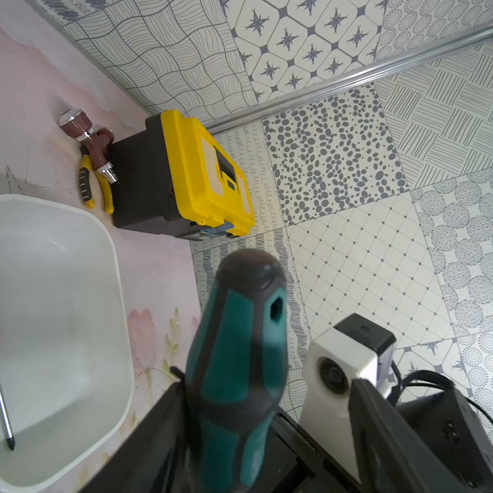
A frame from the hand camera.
Along the tool's pointing axis, how far past the tip is the storage box at (x=65, y=319)? Roughly is fine.
=> Approx. 8 inches.
In which direction and by how much should the end effector translate sideways to align with the storage box at (x=65, y=319)? Roughly is fine.
=> Left by 10 inches.
